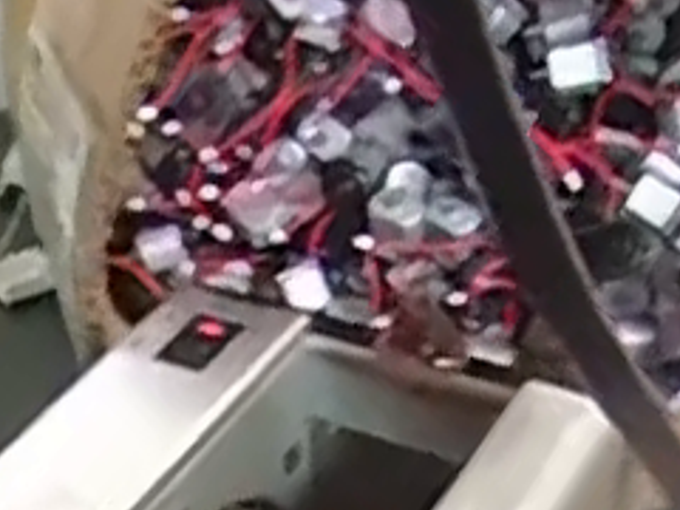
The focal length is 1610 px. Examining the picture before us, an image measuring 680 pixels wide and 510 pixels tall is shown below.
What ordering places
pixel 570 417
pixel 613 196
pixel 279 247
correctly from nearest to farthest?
pixel 570 417 → pixel 613 196 → pixel 279 247

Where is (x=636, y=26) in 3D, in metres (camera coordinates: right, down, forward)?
(0.114, -0.088, 0.621)

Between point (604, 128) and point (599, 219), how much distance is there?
6.2cm

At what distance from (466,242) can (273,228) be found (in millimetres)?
71

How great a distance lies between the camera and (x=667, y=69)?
2.033 feet

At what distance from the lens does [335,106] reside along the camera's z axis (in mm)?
580

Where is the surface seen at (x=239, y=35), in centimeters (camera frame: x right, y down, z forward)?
(-3.5, -7.7, 57.4)

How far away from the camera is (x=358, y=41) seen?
22.12 inches

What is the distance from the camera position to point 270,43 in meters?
0.573

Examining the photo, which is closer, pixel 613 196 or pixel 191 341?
pixel 191 341

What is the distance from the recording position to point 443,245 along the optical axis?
1.900 ft

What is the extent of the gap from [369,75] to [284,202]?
0.192ft

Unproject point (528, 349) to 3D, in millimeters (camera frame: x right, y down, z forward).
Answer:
(68, 34, 580)

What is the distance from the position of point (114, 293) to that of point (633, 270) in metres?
0.200

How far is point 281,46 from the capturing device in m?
0.569

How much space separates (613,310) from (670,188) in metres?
0.048

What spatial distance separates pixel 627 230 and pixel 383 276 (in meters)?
0.096

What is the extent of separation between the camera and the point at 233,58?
1.878ft

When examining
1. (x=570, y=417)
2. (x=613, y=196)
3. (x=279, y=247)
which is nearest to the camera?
(x=570, y=417)

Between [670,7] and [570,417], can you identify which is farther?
[670,7]

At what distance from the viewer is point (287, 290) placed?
0.604 metres

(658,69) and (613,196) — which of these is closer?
(613,196)

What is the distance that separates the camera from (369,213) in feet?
1.899
